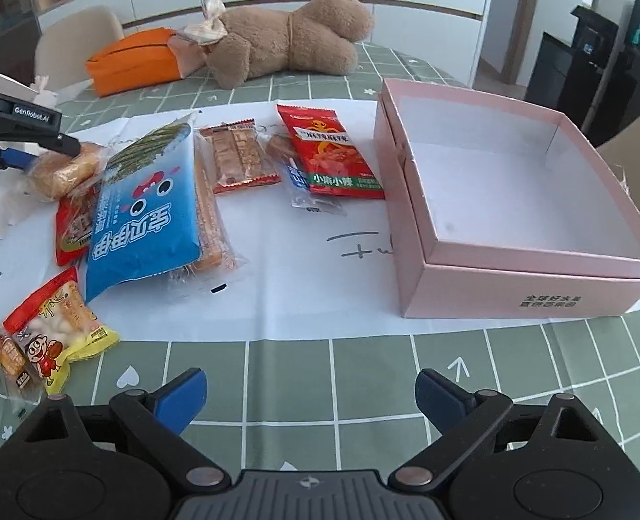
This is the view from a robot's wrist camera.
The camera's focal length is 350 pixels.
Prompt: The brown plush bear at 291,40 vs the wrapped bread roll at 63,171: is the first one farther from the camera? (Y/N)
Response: Y.

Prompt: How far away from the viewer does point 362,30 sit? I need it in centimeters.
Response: 40.1 centimeters.

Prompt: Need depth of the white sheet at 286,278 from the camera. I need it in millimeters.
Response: 229 millimeters.

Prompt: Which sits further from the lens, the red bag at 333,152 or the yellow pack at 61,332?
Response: The red bag.

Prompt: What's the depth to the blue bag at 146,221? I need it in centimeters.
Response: 20.0 centimeters.

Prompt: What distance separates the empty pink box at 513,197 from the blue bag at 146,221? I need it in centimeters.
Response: 29.9 centimeters.

